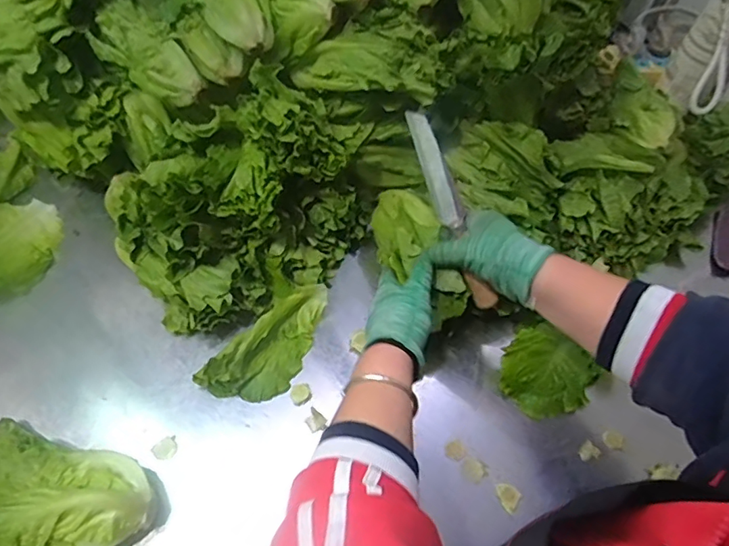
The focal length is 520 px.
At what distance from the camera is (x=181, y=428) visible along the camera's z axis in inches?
20.51

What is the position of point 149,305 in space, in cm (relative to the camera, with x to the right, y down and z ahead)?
(-24.2, 3.8, 58.6)

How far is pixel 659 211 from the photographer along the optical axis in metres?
0.646

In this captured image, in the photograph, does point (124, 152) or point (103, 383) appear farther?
point (124, 152)

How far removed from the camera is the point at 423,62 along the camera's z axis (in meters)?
0.589

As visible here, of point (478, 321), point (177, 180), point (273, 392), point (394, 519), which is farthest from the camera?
point (478, 321)

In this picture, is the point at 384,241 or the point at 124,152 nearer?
the point at 384,241

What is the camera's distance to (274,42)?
592 mm

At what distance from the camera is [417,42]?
0.592 m

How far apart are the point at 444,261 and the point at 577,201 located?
0.777 ft

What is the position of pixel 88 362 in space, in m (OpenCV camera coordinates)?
(-0.297, 0.098, 0.555)

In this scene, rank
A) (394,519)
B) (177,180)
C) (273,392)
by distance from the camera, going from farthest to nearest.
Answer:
(273,392) → (177,180) → (394,519)

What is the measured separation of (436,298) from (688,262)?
0.387m

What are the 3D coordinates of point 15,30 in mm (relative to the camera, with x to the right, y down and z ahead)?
(-376, -260, 582)

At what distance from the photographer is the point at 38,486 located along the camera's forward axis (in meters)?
0.424

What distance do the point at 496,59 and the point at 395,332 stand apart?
0.354 m

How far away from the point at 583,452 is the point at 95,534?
46.4 cm

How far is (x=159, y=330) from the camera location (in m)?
0.572

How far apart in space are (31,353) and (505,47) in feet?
2.044

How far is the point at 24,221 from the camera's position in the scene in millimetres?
634

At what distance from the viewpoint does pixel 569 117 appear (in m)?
0.741

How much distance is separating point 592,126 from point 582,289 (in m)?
0.393

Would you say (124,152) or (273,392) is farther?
(124,152)
